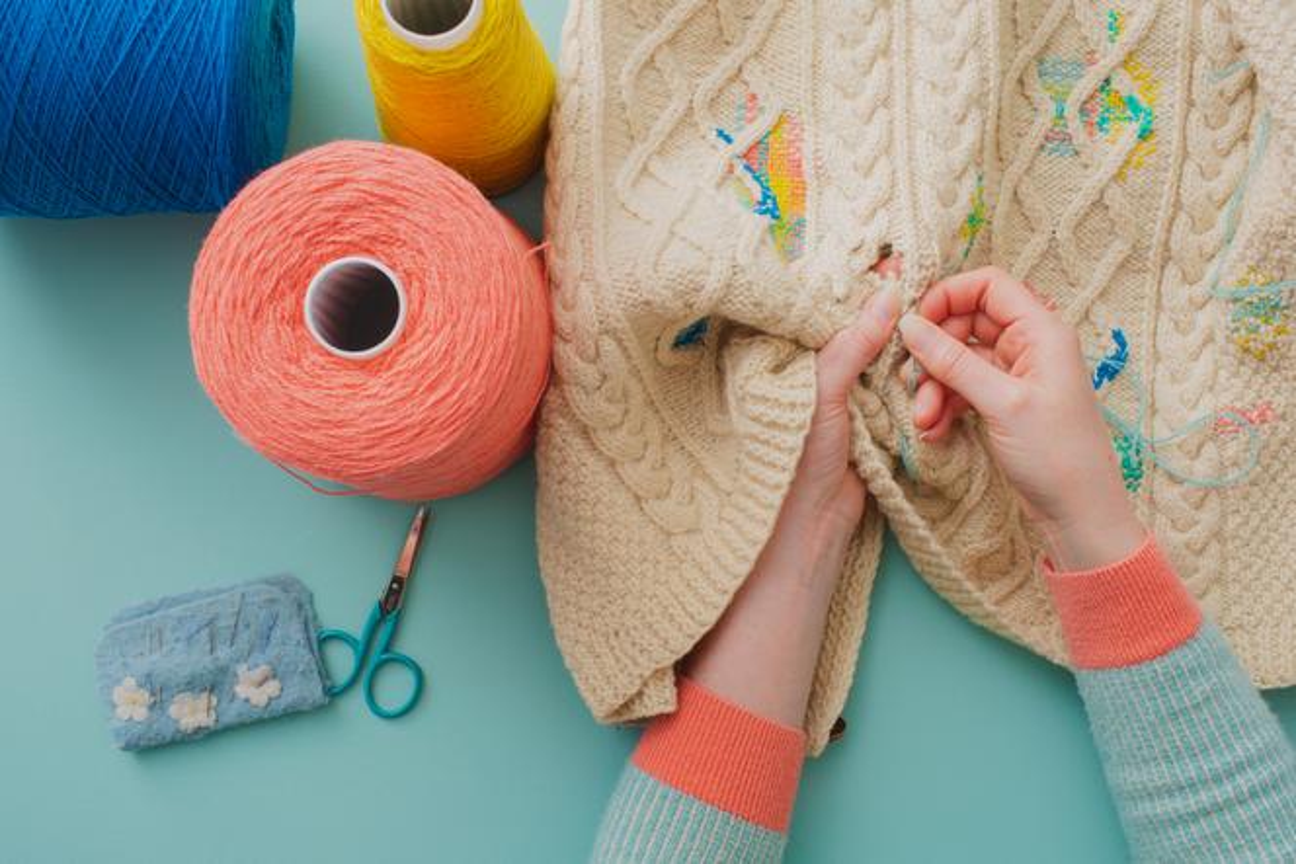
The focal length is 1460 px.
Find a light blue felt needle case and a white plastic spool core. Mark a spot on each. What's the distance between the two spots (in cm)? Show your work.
Light blue felt needle case: pixel (209, 662), depth ≈ 75.7 cm
White plastic spool core: pixel (356, 307), depth ≈ 66.5 cm
Difference across the image ≈ 20.0 cm
Depth difference = 75.7 − 66.5 = 9.2 cm
Total distance = √(difference across the image² + depth difference²) = √(20.0² + 9.2²) = 22.0 cm
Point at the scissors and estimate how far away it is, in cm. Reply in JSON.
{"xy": [385, 632], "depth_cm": 76.7}
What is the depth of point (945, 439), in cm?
73.2
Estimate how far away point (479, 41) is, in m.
0.629
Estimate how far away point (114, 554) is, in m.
0.772
